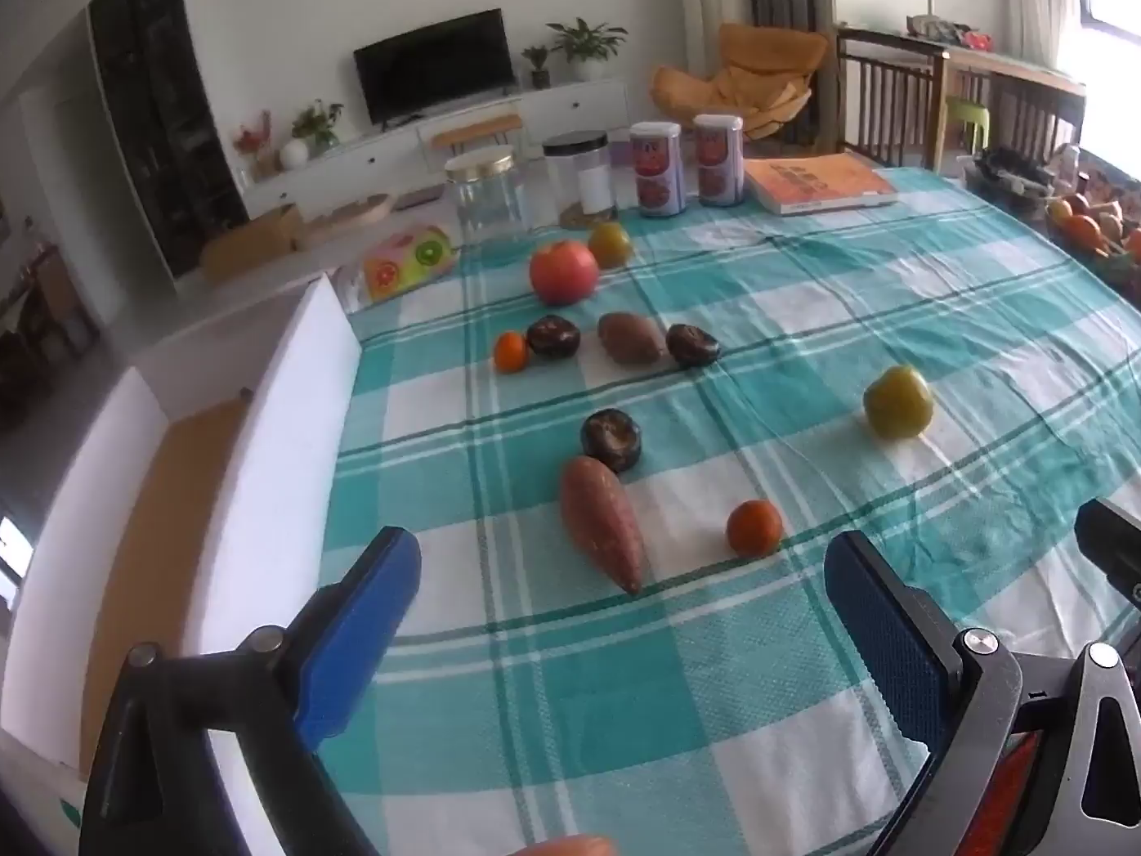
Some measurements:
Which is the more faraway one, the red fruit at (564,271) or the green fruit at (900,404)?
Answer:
red fruit
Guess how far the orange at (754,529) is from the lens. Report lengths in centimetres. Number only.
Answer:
26.3
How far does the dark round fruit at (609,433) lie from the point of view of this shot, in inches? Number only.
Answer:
12.8
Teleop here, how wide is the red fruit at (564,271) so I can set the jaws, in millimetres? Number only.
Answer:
66
